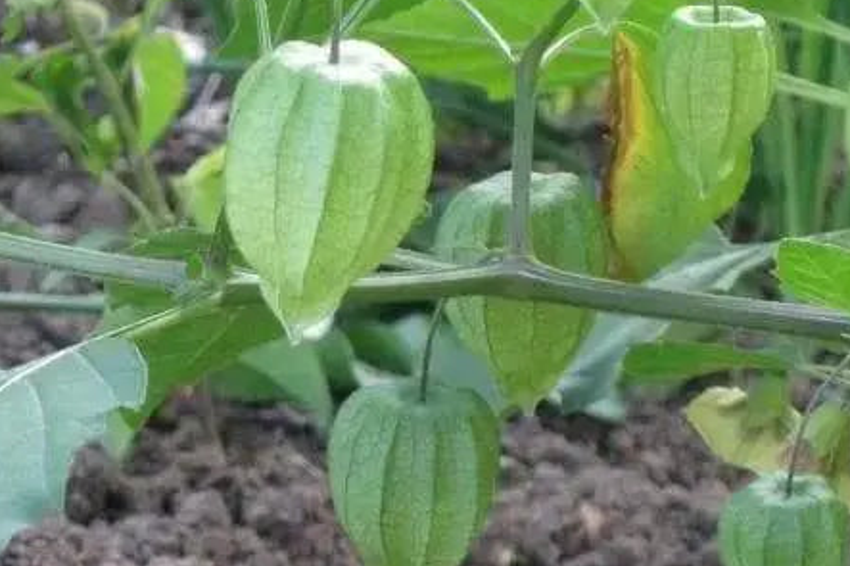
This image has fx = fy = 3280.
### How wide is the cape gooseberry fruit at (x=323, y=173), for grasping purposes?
Approximately 3 centimetres

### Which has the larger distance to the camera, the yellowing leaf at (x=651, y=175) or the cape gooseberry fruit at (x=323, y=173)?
The yellowing leaf

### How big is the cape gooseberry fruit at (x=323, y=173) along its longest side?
Approximately 4 centimetres

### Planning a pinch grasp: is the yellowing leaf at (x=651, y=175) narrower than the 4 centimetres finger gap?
Yes

